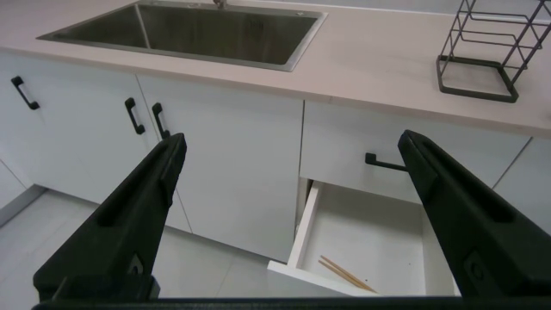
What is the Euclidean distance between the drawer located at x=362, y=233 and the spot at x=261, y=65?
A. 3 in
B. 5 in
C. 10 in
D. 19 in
D
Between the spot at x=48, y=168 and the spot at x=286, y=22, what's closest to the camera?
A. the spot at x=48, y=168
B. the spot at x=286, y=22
B
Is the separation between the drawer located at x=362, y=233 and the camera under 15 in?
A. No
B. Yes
A
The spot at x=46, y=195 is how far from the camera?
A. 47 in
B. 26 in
A
